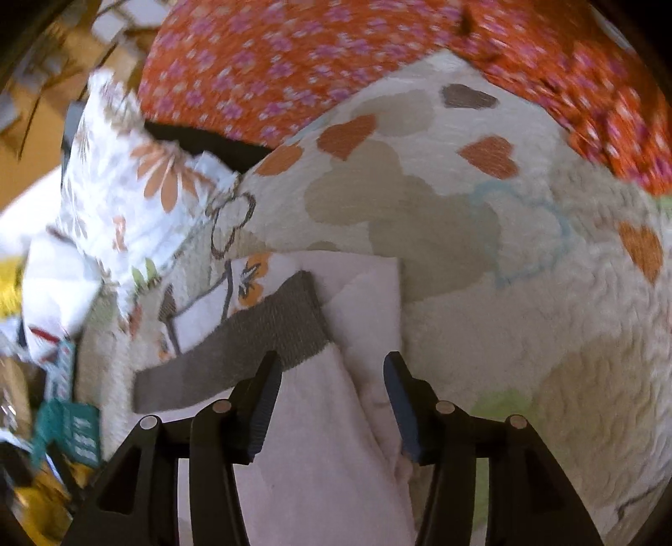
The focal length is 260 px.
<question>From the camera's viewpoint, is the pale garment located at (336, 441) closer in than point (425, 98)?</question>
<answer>Yes</answer>
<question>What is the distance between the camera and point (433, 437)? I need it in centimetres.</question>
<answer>Roughly 6.5 cm</answer>
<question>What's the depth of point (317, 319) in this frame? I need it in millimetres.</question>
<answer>Roughly 203 mm</answer>
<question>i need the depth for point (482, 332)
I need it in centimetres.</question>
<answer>Roughly 15.0 cm</answer>
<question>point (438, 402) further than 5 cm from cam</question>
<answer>Yes</answer>
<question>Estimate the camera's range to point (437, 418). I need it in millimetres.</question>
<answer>Roughly 70 mm</answer>
